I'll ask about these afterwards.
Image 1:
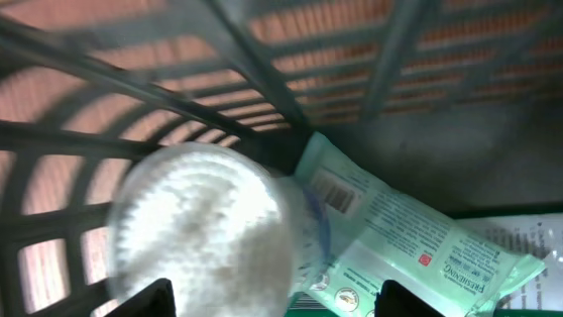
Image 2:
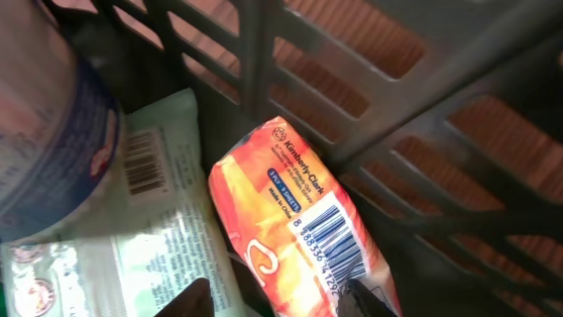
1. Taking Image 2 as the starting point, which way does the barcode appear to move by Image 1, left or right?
right
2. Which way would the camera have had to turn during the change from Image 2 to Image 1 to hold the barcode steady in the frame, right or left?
right
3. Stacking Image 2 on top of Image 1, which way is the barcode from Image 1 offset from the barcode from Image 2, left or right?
right
